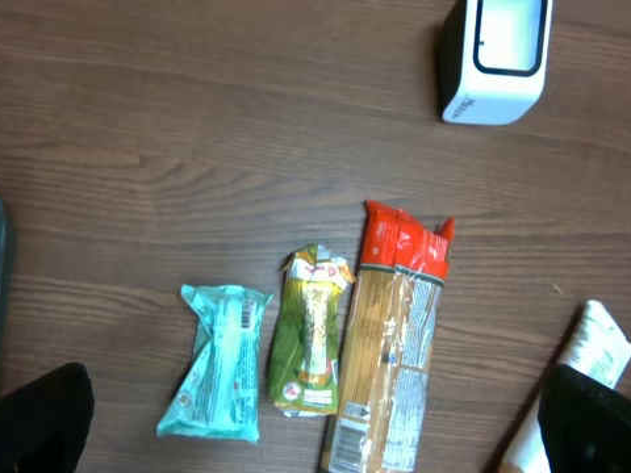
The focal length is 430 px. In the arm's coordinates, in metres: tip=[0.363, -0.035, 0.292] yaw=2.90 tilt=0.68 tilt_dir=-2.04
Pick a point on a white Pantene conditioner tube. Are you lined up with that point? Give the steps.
White Pantene conditioner tube: pixel (598, 352)
Spot straight below the gripper: (247, 343)
Offset right in the picture ≈ 0.348 m
Offset up in the picture ≈ -0.008 m
Picture right, in the arm's axes = (cos(yaw), sin(yaw)) = (cos(2.90), sin(2.90)) = (-0.971, 0.239)
Picture up, in the arm's axes = (-sin(yaw), cos(yaw)) = (-0.239, -0.971)
Move = offset right · picture right + offset up · picture up = 0.348 · (-0.971, 0.239) + (-0.008) · (-0.239, -0.971) = (-0.336, 0.091) m
Target = tip + move = (0.363, -0.035) + (-0.336, 0.091) = (0.027, 0.056) m
Distance to move = √((-0.336)² + 0.091²) = 0.348 m
Lined up (within 0.02 m)? 0.348 ≥ 0.02, so no
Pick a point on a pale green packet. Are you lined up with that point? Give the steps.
Pale green packet: pixel (212, 411)
Spot straight below the gripper: (247, 343)
Offset right in the picture ≈ -0.026 m
Offset up in the picture ≈ -0.054 m
Picture right, in the arm's axes = (cos(yaw), sin(yaw)) = (cos(2.90), sin(2.90)) = (-0.971, 0.239)
Picture up, in the arm's axes = (-sin(yaw), cos(yaw)) = (-0.239, -0.971)
Move = offset right · picture right + offset up · picture up = -0.026 · (-0.971, 0.239) + (-0.054) · (-0.239, -0.971) = (0.038, 0.046) m
Target = tip + move = (0.363, -0.035) + (0.038, 0.046) = (0.401, 0.011) m
Distance to move = √(0.038² + 0.046²) = 0.060 m
Lined up (within 0.02 m)? 0.060 ≥ 0.02, so no
